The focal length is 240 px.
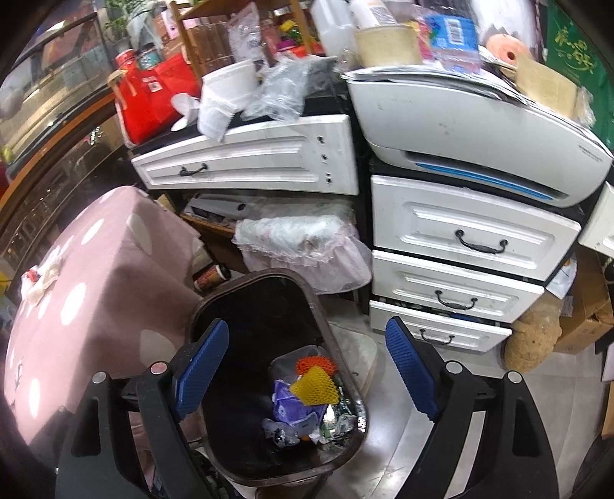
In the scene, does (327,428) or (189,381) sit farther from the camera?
(327,428)

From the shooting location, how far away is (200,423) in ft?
0.740

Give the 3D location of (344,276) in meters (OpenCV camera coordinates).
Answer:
(0.082, 0.043, 0.531)

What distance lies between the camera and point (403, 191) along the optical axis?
0.348 meters

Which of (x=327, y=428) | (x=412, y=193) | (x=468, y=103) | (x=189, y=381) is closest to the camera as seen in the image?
(x=189, y=381)

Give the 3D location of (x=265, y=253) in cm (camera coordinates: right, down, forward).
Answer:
(-10.9, -1.2, 59.6)

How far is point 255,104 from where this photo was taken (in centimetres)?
29.9

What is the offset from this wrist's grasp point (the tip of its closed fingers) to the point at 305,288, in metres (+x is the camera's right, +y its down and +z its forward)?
(-0.005, 0.006, 0.193)

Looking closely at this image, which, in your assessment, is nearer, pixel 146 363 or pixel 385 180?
pixel 146 363

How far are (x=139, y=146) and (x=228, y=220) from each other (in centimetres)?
42.0

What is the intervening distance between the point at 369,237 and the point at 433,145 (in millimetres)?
278

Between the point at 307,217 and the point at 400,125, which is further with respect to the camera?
the point at 307,217

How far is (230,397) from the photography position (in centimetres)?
33.5

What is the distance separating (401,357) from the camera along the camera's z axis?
0.091 metres

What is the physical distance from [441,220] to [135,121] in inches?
33.98

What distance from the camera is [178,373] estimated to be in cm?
6.7

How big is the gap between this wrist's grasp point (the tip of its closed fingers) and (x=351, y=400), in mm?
156

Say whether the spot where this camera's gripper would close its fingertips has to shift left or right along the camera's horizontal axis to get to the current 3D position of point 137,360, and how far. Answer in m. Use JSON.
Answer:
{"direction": "left", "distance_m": 0.203}

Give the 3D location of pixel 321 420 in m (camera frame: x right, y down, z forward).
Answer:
(0.027, 0.334, 0.400)

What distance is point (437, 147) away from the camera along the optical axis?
0.245m

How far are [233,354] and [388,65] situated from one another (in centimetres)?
56.1

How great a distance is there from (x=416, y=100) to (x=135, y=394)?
33.1 centimetres

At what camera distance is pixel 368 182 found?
400mm

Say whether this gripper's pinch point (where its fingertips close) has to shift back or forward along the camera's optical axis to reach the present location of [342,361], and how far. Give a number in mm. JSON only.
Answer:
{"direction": "forward", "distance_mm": 121}

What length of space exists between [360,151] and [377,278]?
11.97 inches

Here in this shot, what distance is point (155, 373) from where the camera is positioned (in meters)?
0.064

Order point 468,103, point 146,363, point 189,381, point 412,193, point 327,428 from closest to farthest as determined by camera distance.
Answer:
point 189,381 → point 468,103 → point 146,363 → point 412,193 → point 327,428
